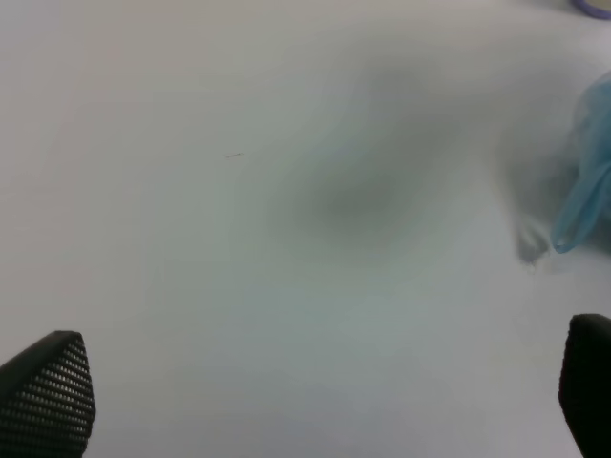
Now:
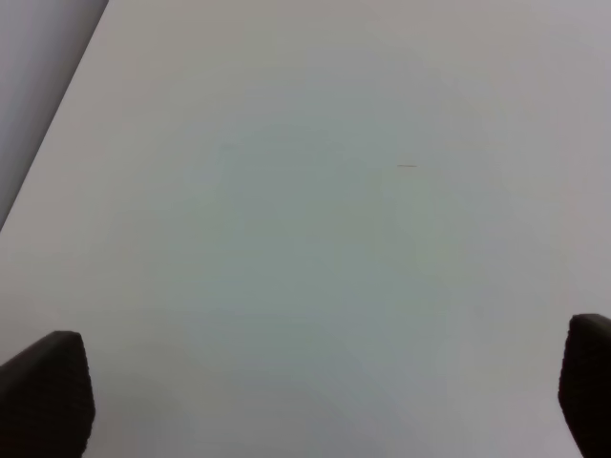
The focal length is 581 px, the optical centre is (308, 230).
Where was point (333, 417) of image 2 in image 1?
[233, 427]
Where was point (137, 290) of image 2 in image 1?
out of view
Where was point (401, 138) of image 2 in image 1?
[221, 131]
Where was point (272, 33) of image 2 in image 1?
[56, 59]
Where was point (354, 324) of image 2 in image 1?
[228, 329]
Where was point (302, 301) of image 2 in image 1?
[169, 323]
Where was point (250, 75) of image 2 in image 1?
[45, 109]
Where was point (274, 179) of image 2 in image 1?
[103, 210]
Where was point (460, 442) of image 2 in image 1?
[358, 403]
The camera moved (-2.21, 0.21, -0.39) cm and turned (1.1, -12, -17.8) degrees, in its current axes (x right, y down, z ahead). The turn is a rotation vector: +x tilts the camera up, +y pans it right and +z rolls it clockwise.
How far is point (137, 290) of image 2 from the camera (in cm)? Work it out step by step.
In image 1: out of view, so can't triangulate
Estimated depth ≈ 40.3 cm
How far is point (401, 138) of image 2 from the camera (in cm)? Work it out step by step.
In image 1: (221, 131)
Lens distortion: small
With the camera's turn undone = (221, 131) rotated by (-1.1, 12, 17.8) degrees = (374, 140)
Disparity in x = 374 - 401 = -27 px
Pixels from centre = 374 - 308 = 66 px
Depth = (focal length * move right - pixels from centre * move ahead) / disparity = (581 * (-2.21) - 66 * (-0.39)) / (-27) = (-1284.01 - (-25.74)) / (-27) = -1258.27 / (-27) = 46.6 cm
